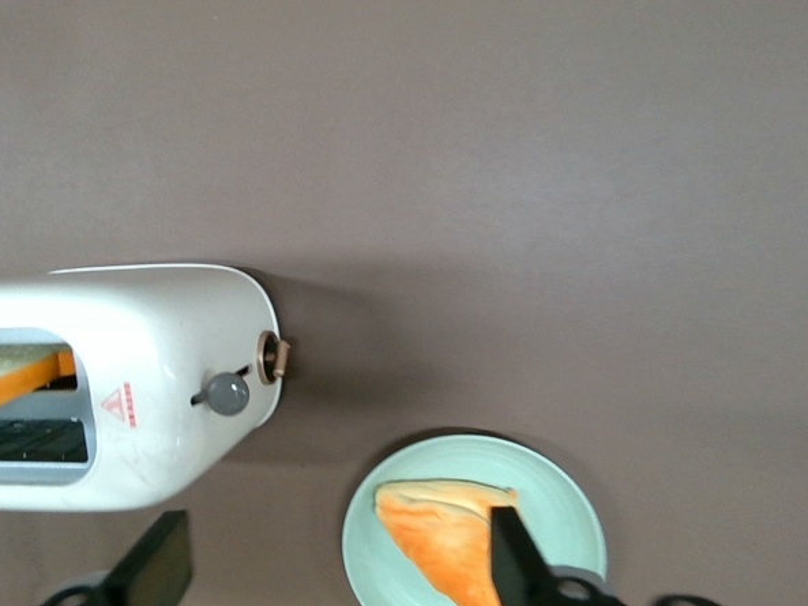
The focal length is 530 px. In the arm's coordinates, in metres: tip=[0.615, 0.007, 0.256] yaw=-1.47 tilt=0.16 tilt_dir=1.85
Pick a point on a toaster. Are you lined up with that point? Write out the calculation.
Toaster: at (176, 347)
Where the gripper would land: (419, 344)
Error right in the image ≈ -0.116 m
Error up in the image ≈ 0.026 m
Image right, in the arm's axes = (cos(yaw), sin(yaw)) = (cos(-1.47), sin(-1.47)) = (0.101, -0.995)
Image up, in the arm's axes = (-sin(yaw), cos(yaw)) = (0.995, 0.101)
Move = error right × image right + error up × image up = -0.116 × (0.101, -0.995) + 0.026 × (0.995, 0.101) = (0.014, 0.118) m
New position = tip + move = (0.615, 0.007) + (0.014, 0.118) = (0.629, 0.125) m
Length of the move = √(0.014² + 0.118²) = 0.119 m
Lined up (within 0.02 m)? 0.119 ≥ 0.02, so no
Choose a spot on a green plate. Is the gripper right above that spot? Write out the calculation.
Green plate: at (391, 588)
Where the gripper would land: (419, 344)
Error right in the image ≈ -0.024 m
Error up in the image ≈ -0.207 m
Image right, in the arm's axes = (cos(yaw), sin(yaw)) = (cos(-1.47), sin(-1.47)) = (0.101, -0.995)
Image up, in the arm's axes = (-sin(yaw), cos(yaw)) = (0.995, 0.101)
Move = error right × image right + error up × image up = -0.024 × (0.101, -0.995) + (-0.207) × (0.995, 0.101) = (-0.208, 0.003) m
New position = tip + move = (0.615, 0.007) + (-0.208, 0.003) = (0.407, 0.010) m
Length of the move = √((-0.208)² + 0.003²) = 0.208 m
Lined up (within 0.02 m)? 0.208 ≥ 0.02, so no
